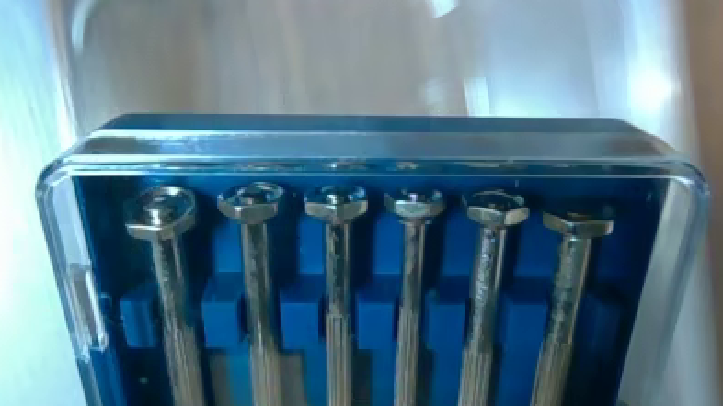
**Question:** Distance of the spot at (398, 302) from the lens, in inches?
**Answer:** Estimated at 2.8 inches.

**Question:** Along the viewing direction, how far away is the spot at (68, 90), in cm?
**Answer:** It's about 22.2 centimeters away.

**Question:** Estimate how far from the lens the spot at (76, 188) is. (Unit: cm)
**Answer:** Roughly 6.4 centimeters.

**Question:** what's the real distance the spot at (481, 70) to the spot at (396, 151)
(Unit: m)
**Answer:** They're about 0.195 meters apart.

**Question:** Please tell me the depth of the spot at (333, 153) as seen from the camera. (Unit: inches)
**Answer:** That's 2.6 inches.

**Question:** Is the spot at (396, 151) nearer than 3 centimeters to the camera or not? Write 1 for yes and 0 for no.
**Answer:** 0

